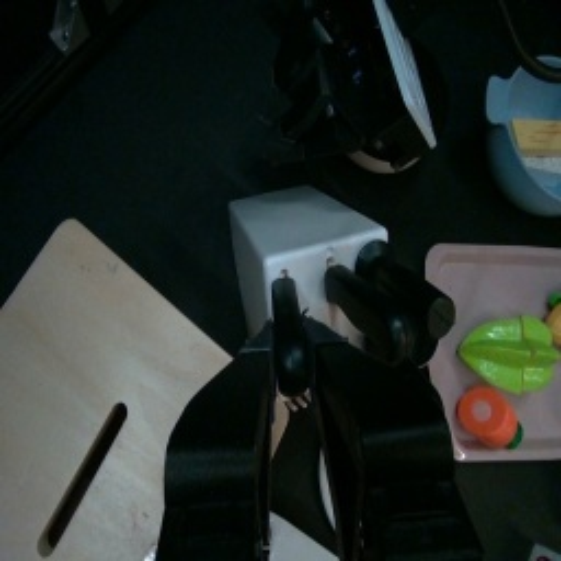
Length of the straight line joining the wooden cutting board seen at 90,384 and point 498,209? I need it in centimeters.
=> 36.6 centimeters.
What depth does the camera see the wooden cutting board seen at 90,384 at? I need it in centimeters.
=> 16.2 centimeters.
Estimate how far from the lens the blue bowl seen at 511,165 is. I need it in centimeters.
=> 30.3 centimeters.
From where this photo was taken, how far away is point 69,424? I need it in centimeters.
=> 15.9 centimeters.
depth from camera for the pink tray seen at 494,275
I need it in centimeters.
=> 32.3 centimeters.
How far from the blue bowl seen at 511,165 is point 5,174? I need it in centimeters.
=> 43.6 centimeters.
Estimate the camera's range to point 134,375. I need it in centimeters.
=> 16.6 centimeters.
